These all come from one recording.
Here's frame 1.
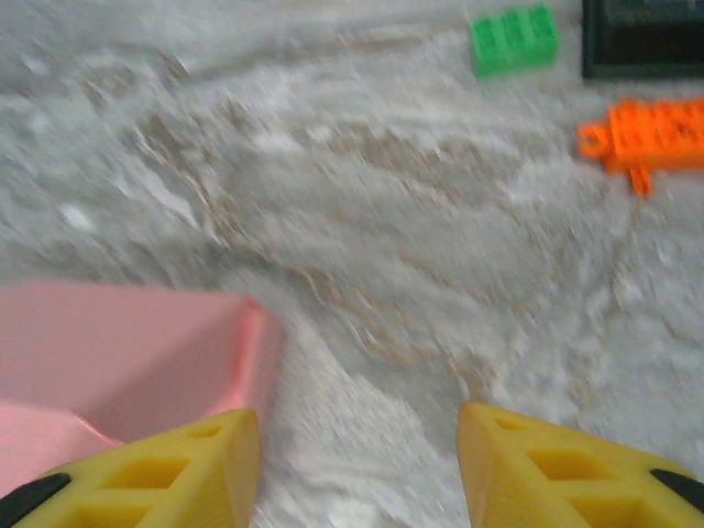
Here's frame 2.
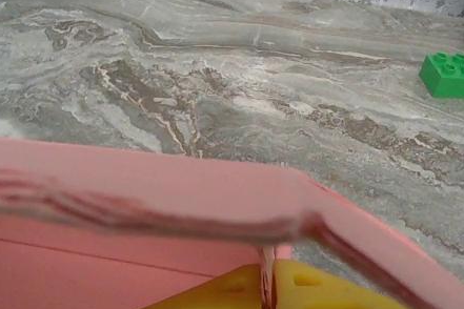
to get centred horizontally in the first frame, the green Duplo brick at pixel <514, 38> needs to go left.
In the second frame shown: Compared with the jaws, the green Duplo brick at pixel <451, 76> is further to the right in the image.
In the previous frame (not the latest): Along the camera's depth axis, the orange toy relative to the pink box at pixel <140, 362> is farther.
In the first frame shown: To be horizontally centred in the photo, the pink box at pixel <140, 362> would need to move right.
